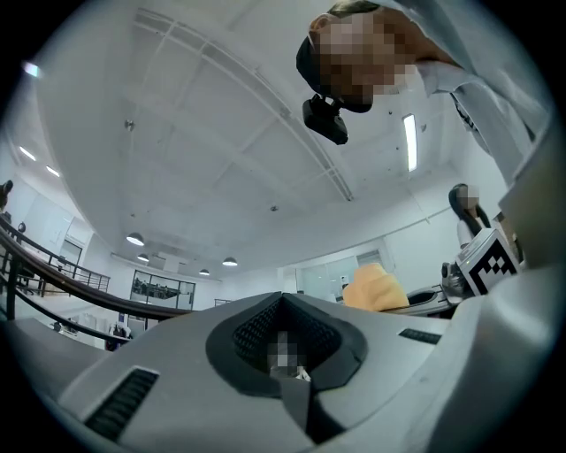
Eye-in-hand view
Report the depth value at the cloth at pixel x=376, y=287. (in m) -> 0.16
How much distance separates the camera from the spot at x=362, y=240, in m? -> 2.94
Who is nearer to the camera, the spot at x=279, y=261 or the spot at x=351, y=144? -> spot at x=351, y=144
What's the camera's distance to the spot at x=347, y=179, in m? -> 2.76
